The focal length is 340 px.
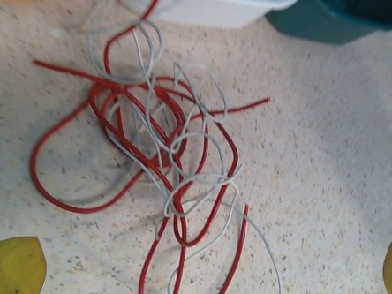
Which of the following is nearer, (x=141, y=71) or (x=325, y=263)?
(x=141, y=71)

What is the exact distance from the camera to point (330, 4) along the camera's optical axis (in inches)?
15.65

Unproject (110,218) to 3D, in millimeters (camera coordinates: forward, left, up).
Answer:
(226, 55, -46)

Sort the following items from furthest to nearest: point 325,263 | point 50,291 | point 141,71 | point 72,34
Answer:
point 325,263, point 141,71, point 72,34, point 50,291

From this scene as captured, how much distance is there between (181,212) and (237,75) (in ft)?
0.447

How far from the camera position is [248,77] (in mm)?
312

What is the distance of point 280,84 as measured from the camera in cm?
33.1

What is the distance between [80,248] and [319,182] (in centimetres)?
22.4

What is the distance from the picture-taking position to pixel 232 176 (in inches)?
10.39

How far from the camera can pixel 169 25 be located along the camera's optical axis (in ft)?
0.922

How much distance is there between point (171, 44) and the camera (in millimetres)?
278

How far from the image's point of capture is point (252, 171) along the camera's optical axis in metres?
0.291

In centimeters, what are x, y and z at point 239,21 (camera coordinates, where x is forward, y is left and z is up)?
(27.6, -3.6, 10.3)

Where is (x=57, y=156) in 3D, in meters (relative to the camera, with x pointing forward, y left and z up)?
(0.217, 0.087, -0.005)

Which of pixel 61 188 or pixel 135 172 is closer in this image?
pixel 61 188

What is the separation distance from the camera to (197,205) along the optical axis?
10.07 inches

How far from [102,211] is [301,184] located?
18.3 cm

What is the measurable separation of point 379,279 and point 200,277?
0.208 meters

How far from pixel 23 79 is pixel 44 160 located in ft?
0.174

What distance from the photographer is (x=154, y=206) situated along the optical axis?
24.2 centimetres

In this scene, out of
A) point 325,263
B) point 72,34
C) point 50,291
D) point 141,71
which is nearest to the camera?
point 50,291

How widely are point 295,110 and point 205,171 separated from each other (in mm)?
124
